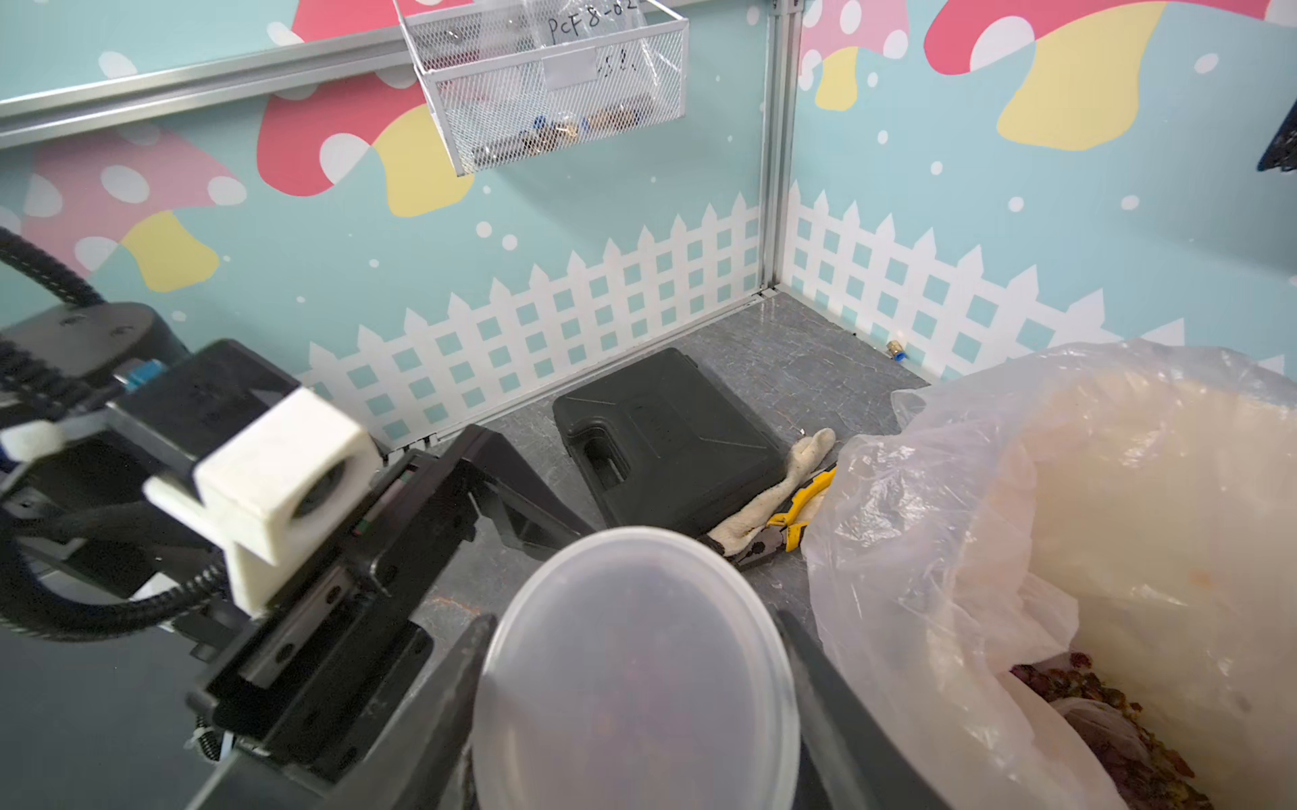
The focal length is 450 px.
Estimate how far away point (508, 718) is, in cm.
8.2
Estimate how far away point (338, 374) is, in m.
0.615
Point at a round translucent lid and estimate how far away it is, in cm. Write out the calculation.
Location: (637, 707)
Opposite edges: (484, 668), (789, 668)
Apparent size = 789 − 484 = 305 px
Actual size ≈ 5.6 cm
Distance from the camera = focal length × actual size ÷ apparent size = 450 × 5.6 ÷ 305 = 8.3 cm
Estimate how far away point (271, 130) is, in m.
0.462
